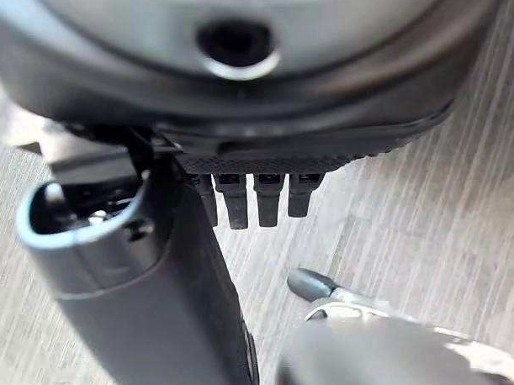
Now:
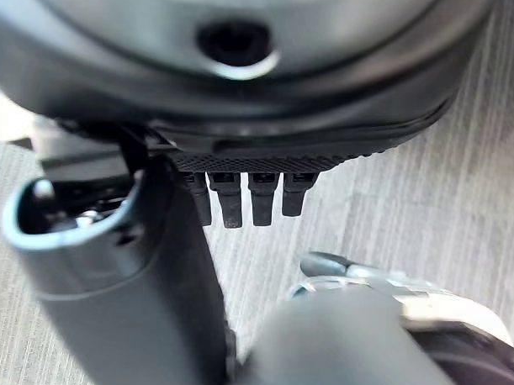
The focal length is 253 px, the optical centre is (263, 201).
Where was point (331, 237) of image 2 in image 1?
[322, 255]
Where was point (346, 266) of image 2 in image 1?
[331, 289]
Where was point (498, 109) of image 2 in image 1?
[503, 150]
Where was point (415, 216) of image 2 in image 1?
[407, 246]
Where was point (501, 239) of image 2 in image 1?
[490, 280]
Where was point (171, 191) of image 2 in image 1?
on the gripper
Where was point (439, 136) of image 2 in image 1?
[440, 168]
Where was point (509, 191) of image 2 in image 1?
[504, 233]
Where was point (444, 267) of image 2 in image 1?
[429, 300]
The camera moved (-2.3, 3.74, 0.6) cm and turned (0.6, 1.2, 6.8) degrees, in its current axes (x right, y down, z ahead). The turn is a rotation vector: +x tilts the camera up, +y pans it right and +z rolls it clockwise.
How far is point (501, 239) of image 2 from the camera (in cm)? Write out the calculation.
Same point in image 1: (490, 280)
Lens distortion: small
Without the rotation = (490, 280) rotated by (-0.6, -1.2, -6.8) degrees = (489, 255)
Parallax in y = 255 - 239 = 16 px
Pixels from centre = 255 - 201 = 54 px
Depth = (focal length × move down - pixels from centre × move ahead) / parallax = (253 × 3.74 - 54 × 0.6) / 16 = (946.22 - 32.4) / 16 = 913.82 / 16 = 57.1 cm
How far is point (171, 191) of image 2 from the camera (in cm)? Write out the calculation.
Same point in image 1: it moves with the camera, so can't triangulate
Depth ≈ 6.3 cm
